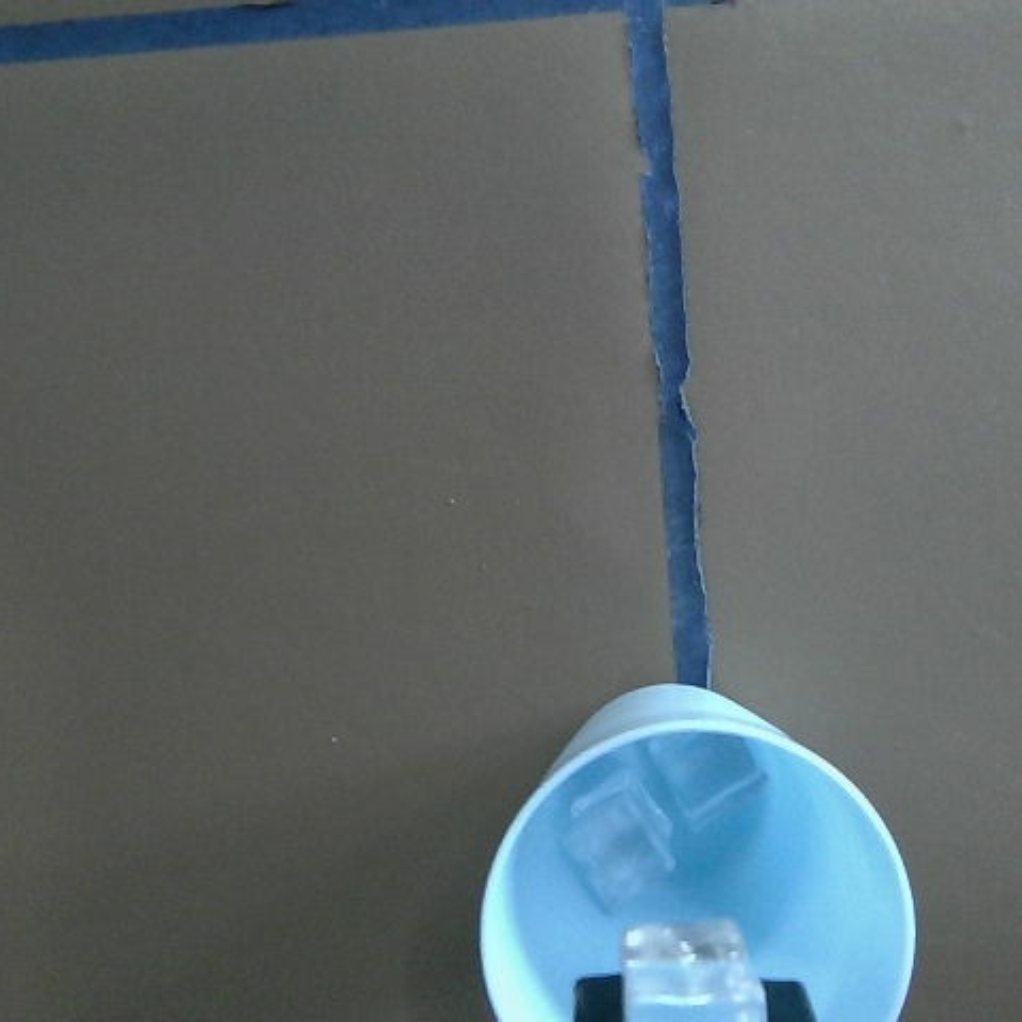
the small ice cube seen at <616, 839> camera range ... 252 millimeters
